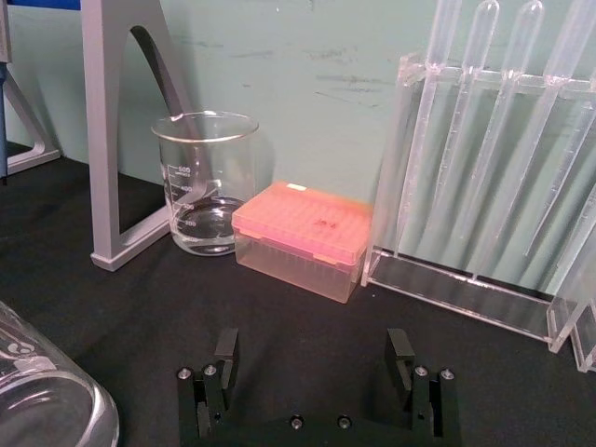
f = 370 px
- i need the depth for the surface at (586, 360)
(Unit: meters)
= 0.252
- The surface at (61, 110) is it farther from camera than the surface at (141, 335)?
= yes
- the depth at the surface at (528, 361) in meters?
= 0.259
- Quick one: depth of the surface at (40, 86) in meters?
= 0.500
- Between the surface at (141, 335) and the surface at (40, 86), how far is it in meters?
= 0.429
- Could you work out the distance between the surface at (167, 234) and the surface at (586, 360) in meters?
= 0.369
